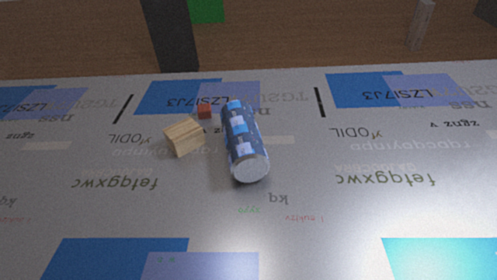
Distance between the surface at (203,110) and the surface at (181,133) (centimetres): 7.9 cm
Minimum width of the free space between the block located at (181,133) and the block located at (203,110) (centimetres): 3.0 cm
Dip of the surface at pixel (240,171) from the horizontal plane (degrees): 90°
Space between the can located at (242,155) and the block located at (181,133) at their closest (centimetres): 2.9 cm
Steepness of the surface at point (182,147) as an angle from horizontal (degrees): 90°
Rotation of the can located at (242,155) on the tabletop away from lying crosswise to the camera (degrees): 79°
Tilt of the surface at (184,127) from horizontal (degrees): 0°
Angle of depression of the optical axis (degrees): 42°
